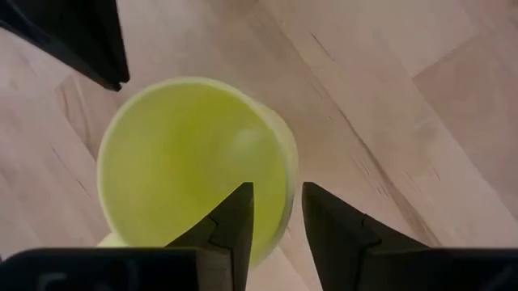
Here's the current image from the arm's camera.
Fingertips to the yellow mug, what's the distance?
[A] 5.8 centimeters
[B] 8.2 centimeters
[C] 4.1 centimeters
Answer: [B]
